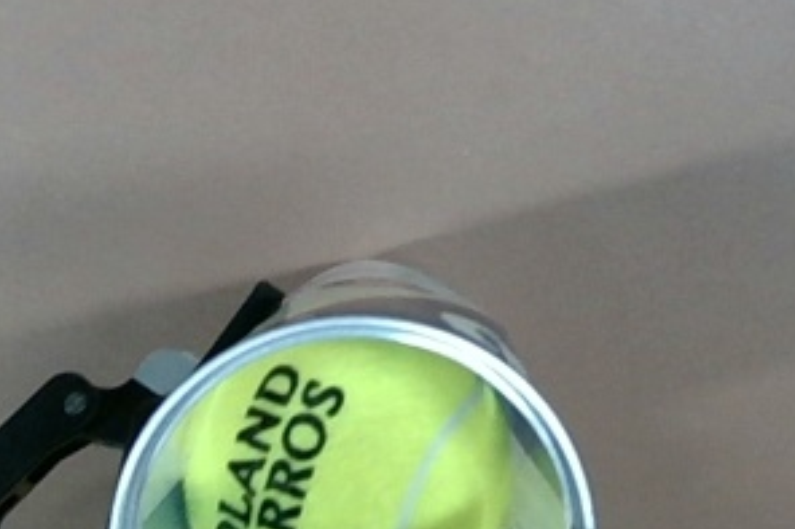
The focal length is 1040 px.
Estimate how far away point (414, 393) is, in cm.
18.0
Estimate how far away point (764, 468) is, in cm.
38.1
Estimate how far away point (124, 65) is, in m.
0.352
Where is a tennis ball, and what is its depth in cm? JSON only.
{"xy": [347, 463], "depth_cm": 17.8}
